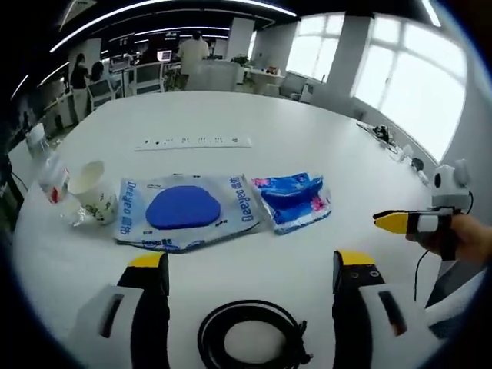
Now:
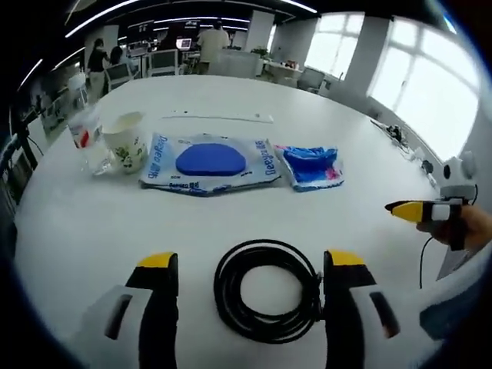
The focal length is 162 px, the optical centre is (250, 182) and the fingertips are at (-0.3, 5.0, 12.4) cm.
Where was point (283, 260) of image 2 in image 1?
[264, 316]
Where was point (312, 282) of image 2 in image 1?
[294, 332]
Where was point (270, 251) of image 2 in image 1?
[252, 309]
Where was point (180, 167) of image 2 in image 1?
[150, 221]
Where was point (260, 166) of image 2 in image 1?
[236, 212]
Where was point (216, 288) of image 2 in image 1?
[201, 347]
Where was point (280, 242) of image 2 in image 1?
[261, 301]
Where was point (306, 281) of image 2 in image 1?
[288, 332]
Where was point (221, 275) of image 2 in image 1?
[204, 335]
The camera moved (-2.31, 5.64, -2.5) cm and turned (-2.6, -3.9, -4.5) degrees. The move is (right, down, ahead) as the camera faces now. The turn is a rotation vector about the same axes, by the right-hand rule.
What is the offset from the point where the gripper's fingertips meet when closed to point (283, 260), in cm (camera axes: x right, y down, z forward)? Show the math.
Match in image 1: (264, 316)
Lens distortion: too large to triangulate
Depth by eye ~ 16.8 cm
Right of the camera ~ 3.7 cm
Down from the camera ~ 9.0 cm
Offset = (right, down, depth) - fingertips = (3.7, 9.0, 16.8) - (-0.3, 5.0, 12.4) = (4.0, 4.0, 4.4) cm
Between the fingers? no
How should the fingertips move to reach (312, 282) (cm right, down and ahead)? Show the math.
Match in image 1: (294, 332)
Lens distortion: too large to triangulate
Depth by eye ~ 14.6 cm
Right of the camera ~ 6.8 cm
Down from the camera ~ 11.1 cm
Offset = (right, down, depth) - fingertips = (6.8, 11.1, 14.6) - (-0.3, 5.0, 12.4) = (7.1, 6.1, 2.2) cm
Between the fingers? no
